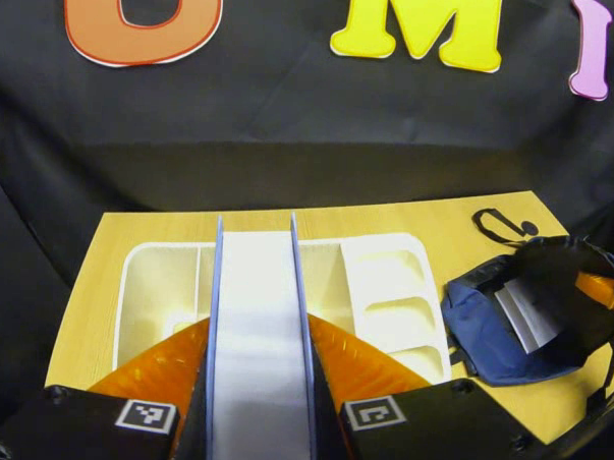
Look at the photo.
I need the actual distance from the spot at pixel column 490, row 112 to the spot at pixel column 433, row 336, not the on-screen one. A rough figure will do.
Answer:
55 centimeters
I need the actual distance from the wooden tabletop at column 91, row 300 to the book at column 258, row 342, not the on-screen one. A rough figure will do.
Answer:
51 centimeters
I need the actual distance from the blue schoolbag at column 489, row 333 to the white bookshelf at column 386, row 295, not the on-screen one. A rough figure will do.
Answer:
26 centimeters
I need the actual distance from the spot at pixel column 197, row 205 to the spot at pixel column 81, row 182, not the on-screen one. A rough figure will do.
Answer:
25 centimeters
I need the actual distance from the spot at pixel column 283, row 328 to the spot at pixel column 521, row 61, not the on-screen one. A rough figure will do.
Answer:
74 centimeters
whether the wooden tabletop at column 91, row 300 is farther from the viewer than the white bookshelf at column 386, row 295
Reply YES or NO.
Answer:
YES.
